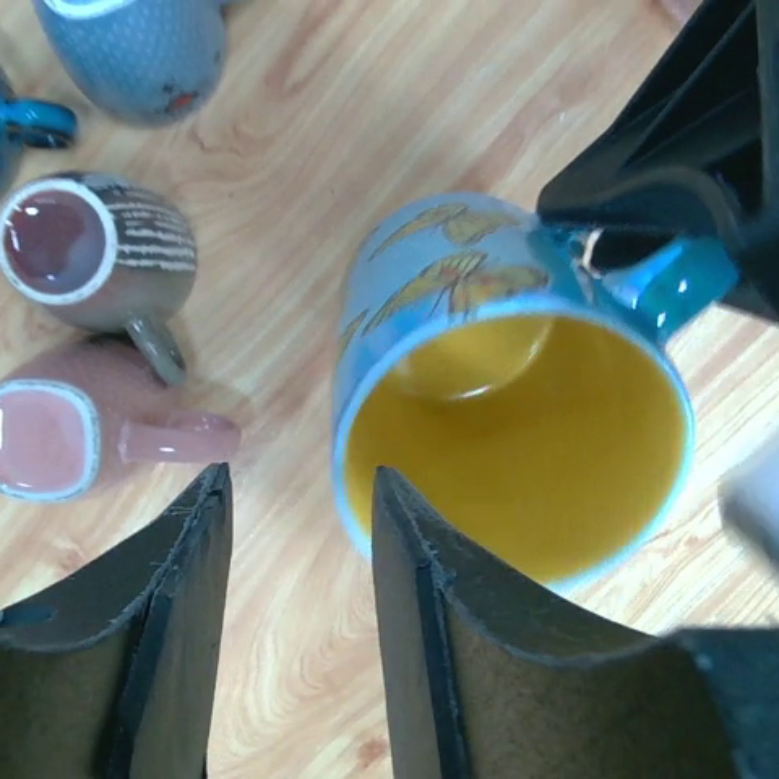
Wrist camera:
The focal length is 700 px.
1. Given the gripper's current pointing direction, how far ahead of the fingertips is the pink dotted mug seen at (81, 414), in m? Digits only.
0.065
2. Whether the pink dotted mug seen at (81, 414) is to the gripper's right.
nope
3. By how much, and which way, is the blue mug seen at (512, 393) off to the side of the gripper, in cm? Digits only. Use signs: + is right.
7.4
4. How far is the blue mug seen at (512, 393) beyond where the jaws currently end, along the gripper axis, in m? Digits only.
0.078
